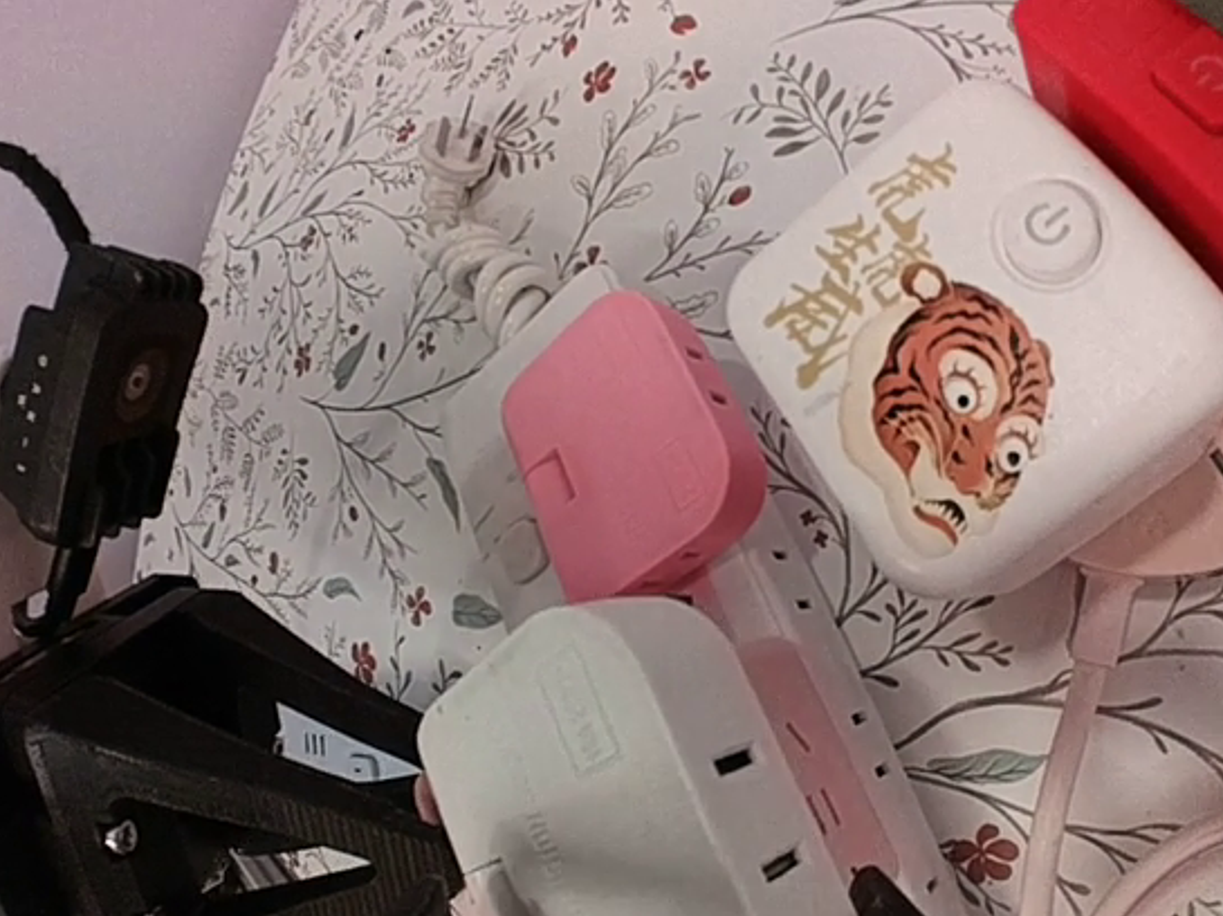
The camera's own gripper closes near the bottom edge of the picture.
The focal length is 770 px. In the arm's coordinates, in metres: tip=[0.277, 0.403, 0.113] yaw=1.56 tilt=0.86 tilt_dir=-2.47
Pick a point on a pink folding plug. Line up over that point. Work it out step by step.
Pink folding plug: pixel (624, 420)
Where the gripper would land: (645, 912)
Offset right in the image ≈ -0.038 m
Offset up in the image ≈ 0.088 m
Image right, in the arm's axes = (cos(yaw), sin(yaw)) = (cos(1.56), sin(1.56)) = (0.011, 1.000)
Image up, in the arm's axes = (-sin(yaw), cos(yaw)) = (-1.000, 0.011)
Move = offset right × image right + offset up × image up = -0.038 × (0.011, 1.000) + 0.088 × (-1.000, 0.011) = (-0.088, -0.037) m
New position = tip + move = (0.277, 0.403) + (-0.088, -0.037) = (0.189, 0.366) m
Distance to move = √((-0.088)² + (-0.037)²) = 0.095 m
Lined up already (within 0.02 m)? 0.095 ≥ 0.02, so no
